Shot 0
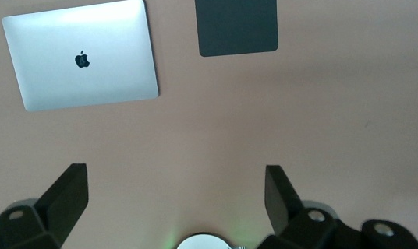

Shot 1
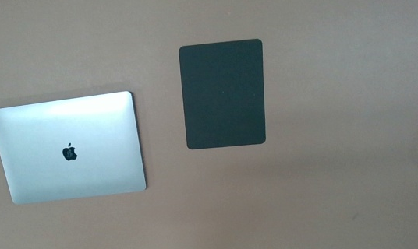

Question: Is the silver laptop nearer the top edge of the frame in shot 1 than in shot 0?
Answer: no

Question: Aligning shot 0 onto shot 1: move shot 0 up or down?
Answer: down

